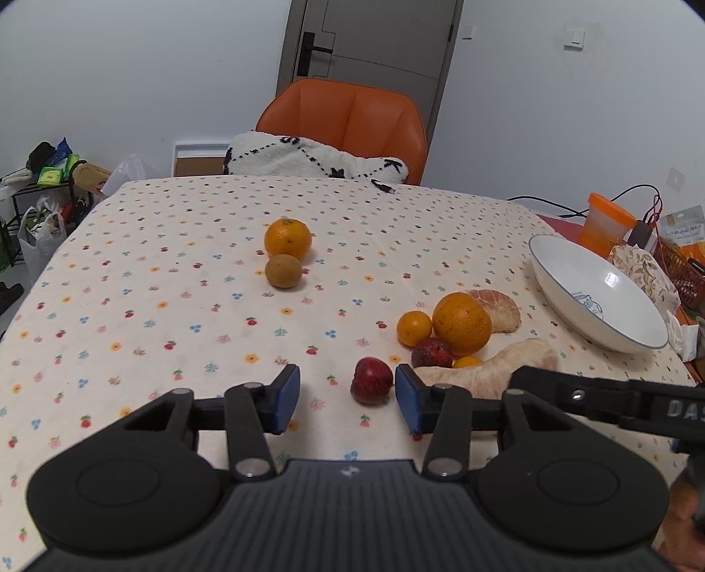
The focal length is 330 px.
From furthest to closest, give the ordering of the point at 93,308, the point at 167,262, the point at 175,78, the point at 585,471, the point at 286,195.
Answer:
the point at 175,78 > the point at 286,195 > the point at 167,262 > the point at 93,308 > the point at 585,471

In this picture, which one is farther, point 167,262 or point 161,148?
point 161,148

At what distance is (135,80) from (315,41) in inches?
33.28

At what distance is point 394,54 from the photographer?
1278 mm

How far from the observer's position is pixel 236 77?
1176 millimetres

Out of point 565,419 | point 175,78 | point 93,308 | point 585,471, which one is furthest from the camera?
point 175,78

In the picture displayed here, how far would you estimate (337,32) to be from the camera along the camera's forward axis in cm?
114.8

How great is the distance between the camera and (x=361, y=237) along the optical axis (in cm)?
31.5

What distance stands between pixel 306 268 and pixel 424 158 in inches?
25.22

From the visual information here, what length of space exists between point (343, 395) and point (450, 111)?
166.7 cm

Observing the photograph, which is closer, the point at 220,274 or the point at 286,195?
the point at 220,274

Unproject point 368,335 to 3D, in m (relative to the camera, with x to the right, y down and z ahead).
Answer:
(0.011, 0.026, 0.208)

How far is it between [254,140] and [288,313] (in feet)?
2.180

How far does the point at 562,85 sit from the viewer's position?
2.571 ft

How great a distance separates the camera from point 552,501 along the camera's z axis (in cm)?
4.3

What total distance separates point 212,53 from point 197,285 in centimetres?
144.9

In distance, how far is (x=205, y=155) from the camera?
4.189 ft

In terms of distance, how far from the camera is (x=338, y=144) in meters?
0.837

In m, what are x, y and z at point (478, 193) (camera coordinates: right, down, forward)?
(0.559, -0.440, 1.318)

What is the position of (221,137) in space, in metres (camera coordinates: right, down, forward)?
(-0.605, -0.737, 1.329)

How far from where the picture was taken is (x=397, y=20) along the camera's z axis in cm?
115.7

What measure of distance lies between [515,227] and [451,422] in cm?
45.5

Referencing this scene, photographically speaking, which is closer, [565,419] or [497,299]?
[565,419]
